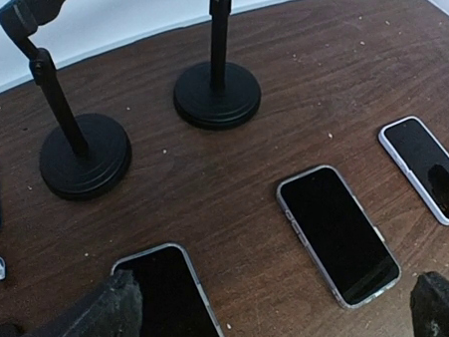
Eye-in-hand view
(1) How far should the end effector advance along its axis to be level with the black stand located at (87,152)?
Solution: Approximately 22.0 centimetres.
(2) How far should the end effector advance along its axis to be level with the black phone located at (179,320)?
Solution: Approximately 9.0 centimetres.
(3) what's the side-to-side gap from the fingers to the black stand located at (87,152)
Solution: Something like 20.8 centimetres to the left.
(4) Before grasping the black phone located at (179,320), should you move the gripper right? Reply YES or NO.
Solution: NO
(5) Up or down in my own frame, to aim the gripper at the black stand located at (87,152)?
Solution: For pointing at the black stand located at (87,152), the required vertical shift in the tool frame is down.
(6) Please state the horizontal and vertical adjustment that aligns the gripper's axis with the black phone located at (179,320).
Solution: The gripper should go 8.3 centimetres to the left and 16.9 centimetres down.
